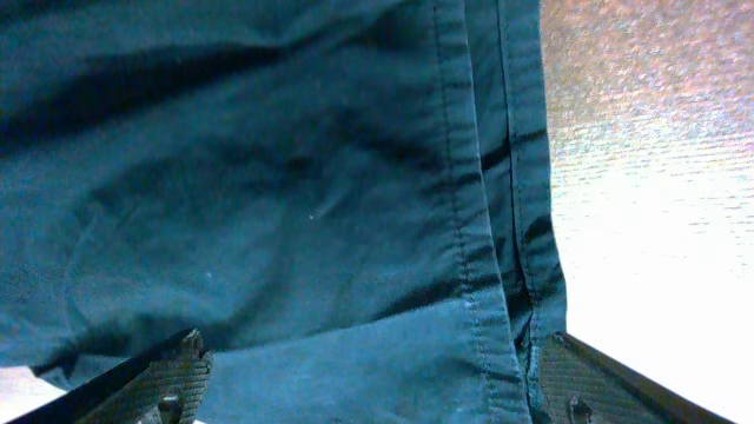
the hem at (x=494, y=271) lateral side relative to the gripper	Right.
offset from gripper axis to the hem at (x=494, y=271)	5.4 cm right, 2.5 cm down.
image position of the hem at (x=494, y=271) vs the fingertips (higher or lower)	Higher.
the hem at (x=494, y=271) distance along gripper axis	7.3 cm.
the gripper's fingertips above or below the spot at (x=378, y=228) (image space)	Below.
